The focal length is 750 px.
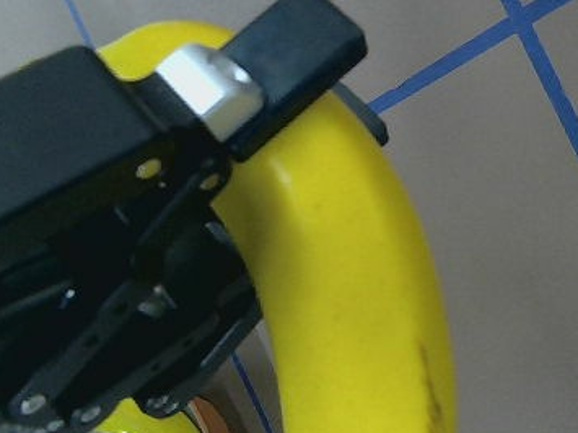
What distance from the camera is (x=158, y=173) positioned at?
0.452 feet

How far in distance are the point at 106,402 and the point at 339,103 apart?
87 millimetres

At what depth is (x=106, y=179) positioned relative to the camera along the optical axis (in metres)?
0.127

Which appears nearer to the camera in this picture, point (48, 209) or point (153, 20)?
point (48, 209)

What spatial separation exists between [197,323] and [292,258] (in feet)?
0.128

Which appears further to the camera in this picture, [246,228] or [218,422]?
[218,422]

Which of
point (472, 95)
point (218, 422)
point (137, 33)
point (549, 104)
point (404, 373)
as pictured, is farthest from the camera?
point (218, 422)

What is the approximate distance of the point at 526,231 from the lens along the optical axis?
1.441 ft

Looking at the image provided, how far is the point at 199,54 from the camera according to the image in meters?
0.142

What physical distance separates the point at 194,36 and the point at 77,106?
0.204 feet

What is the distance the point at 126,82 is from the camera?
0.140 m

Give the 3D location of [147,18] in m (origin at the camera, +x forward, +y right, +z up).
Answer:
(0.632, -0.119, 0.167)

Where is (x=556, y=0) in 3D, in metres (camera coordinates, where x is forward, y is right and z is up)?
(0.381, 0.140, 0.113)

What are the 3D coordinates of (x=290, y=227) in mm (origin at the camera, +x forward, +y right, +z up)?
(157, 0, -2)

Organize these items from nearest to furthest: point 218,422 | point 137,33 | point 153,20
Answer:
point 137,33 → point 153,20 → point 218,422

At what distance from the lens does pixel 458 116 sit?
0.446 m

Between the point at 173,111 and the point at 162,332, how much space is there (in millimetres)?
64

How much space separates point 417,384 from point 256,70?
7.0cm

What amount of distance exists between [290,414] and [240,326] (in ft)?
0.134

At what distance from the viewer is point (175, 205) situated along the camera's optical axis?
0.148m

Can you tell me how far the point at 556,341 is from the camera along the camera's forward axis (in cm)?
44.9

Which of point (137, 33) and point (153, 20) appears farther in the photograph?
point (153, 20)

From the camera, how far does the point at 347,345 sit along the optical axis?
0.504 feet
